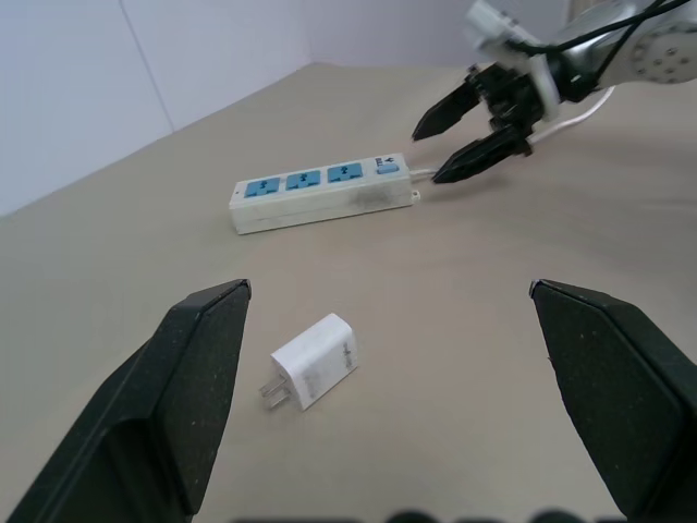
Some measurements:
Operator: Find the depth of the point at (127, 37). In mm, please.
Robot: approx. 605 mm
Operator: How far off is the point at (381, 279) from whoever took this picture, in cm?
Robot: approx. 32.0 cm
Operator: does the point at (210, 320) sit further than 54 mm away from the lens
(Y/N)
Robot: Y
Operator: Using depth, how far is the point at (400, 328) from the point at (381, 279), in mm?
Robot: approx. 52 mm
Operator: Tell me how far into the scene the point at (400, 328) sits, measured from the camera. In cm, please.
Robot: approx. 27.9 cm
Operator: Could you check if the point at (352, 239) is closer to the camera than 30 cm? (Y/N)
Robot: N
